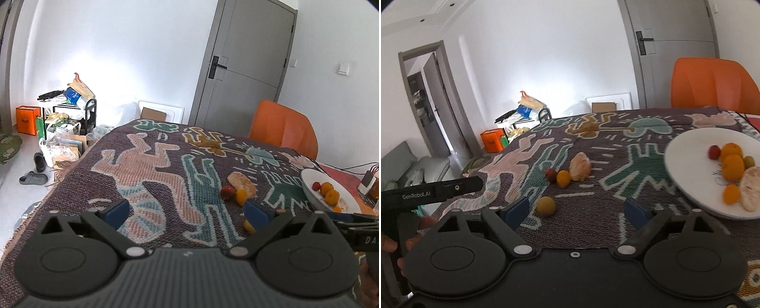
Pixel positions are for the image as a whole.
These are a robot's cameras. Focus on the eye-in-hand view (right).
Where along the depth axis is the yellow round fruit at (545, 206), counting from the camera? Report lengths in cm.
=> about 22.7 centimetres
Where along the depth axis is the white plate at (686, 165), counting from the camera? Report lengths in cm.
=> about 22.0 centimetres
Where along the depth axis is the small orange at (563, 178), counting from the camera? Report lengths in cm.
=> about 27.7 centimetres
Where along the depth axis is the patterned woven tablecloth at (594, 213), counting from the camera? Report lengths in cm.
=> about 21.9 centimetres
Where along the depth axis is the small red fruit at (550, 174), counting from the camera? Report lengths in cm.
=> about 28.9 centimetres
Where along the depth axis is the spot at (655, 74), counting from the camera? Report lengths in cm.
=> about 137.9 centimetres
